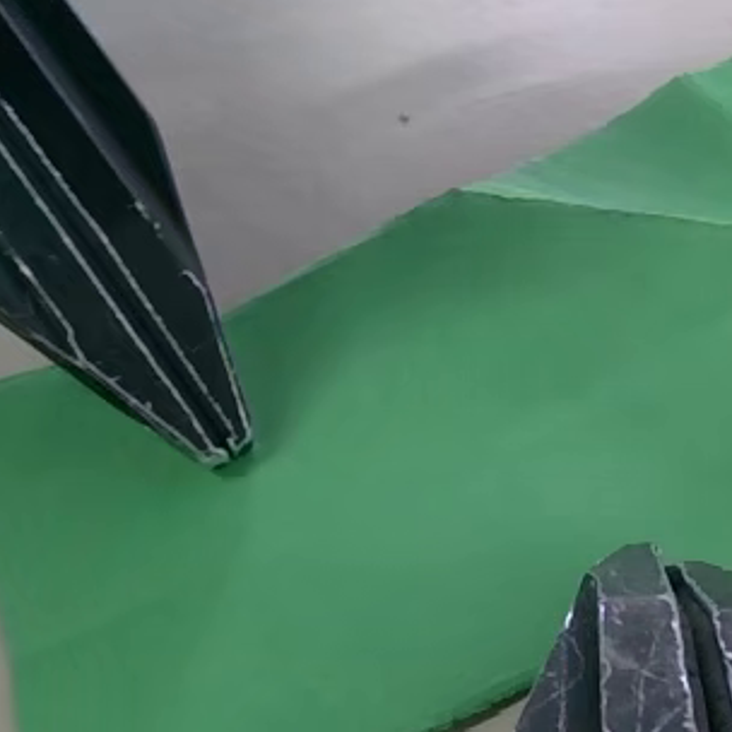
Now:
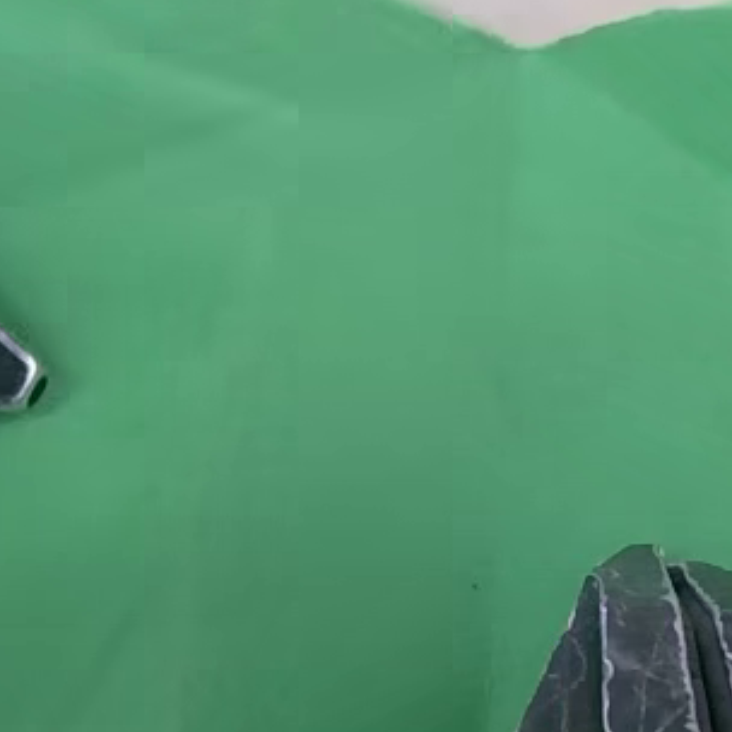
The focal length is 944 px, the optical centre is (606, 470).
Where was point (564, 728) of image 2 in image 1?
on the gripper
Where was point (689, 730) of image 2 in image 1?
on the gripper
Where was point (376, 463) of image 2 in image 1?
out of view
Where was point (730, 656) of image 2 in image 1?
on the gripper
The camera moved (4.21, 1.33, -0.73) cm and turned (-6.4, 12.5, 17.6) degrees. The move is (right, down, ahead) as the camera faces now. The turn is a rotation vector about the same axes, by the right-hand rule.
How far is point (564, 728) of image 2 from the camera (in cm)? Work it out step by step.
Match in image 1: it moves with the camera, so can't triangulate
Depth ≈ 6.8 cm
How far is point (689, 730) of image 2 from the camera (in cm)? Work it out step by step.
Match in image 1: it moves with the camera, so can't triangulate
Depth ≈ 6.7 cm
